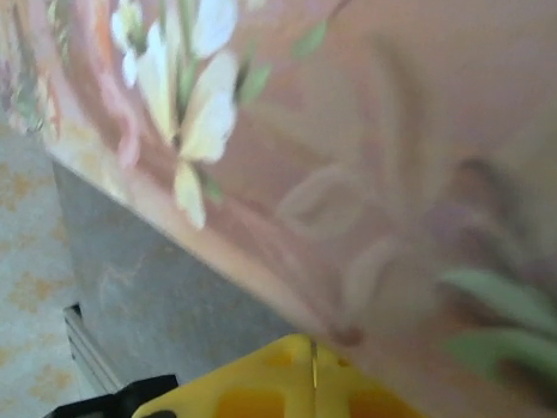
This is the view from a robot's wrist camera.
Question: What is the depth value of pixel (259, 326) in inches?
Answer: about 9.3in

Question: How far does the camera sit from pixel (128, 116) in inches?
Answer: about 3.0in

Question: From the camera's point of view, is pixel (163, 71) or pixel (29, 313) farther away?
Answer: pixel (29, 313)

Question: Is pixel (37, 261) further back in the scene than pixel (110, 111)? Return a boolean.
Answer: true

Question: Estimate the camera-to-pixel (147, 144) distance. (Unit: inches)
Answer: about 2.9in

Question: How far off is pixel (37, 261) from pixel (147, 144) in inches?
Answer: about 25.3in

